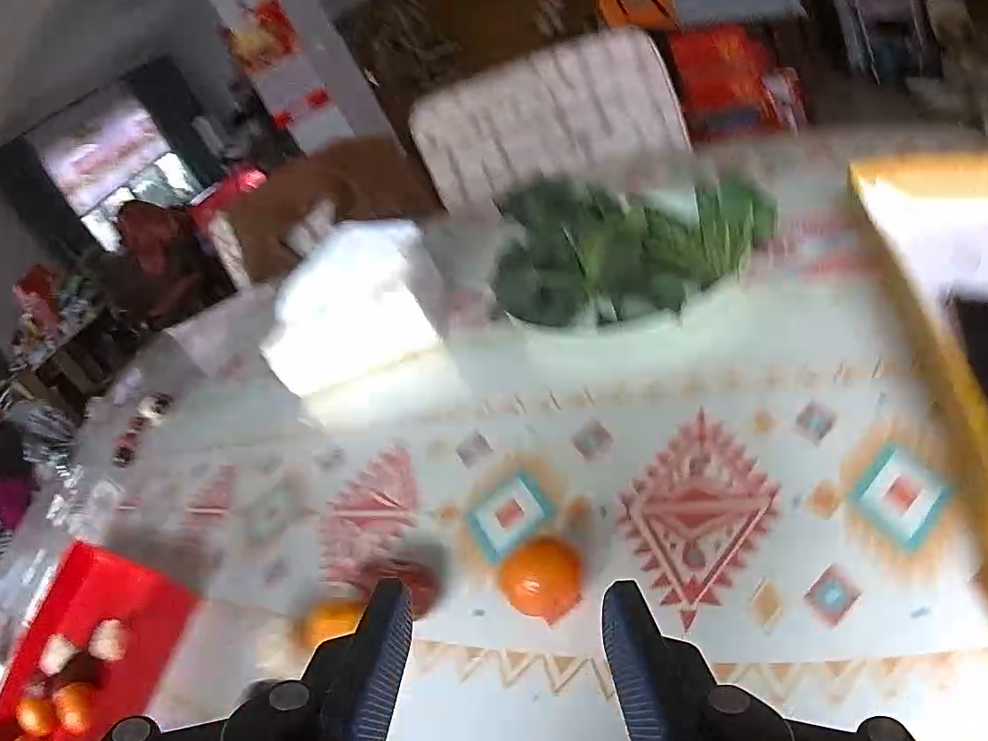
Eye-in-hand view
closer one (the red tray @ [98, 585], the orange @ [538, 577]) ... the orange
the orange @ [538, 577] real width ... 1.3 inches
